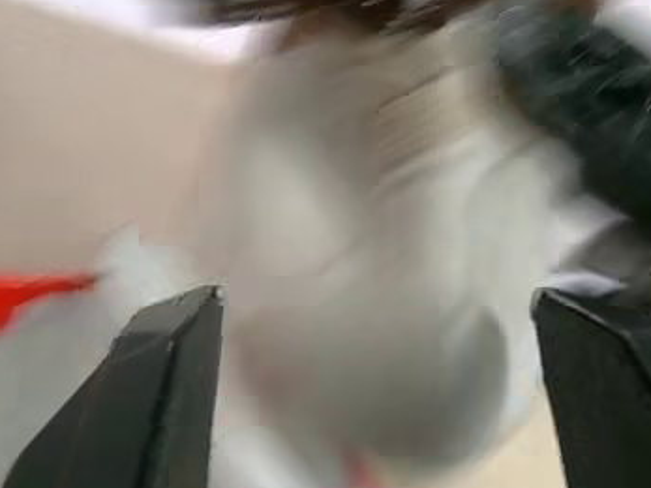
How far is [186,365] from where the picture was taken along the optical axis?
0.079 metres

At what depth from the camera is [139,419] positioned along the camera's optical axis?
2.67 inches

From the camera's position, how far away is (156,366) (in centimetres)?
7.4

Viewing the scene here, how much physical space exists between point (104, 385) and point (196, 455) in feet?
0.048

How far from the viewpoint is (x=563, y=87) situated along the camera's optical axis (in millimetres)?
116

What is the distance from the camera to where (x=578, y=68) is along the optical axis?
0.116 m

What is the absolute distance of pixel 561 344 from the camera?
9.7 cm

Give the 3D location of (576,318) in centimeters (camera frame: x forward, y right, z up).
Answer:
(9.1, 3.1, -0.9)

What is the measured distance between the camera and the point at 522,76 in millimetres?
116

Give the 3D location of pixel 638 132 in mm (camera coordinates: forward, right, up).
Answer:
(116, 49, 17)

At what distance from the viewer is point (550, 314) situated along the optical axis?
0.330 ft

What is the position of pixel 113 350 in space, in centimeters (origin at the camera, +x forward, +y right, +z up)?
(7.8, -2.2, -1.1)

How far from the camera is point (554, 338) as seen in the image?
0.100m
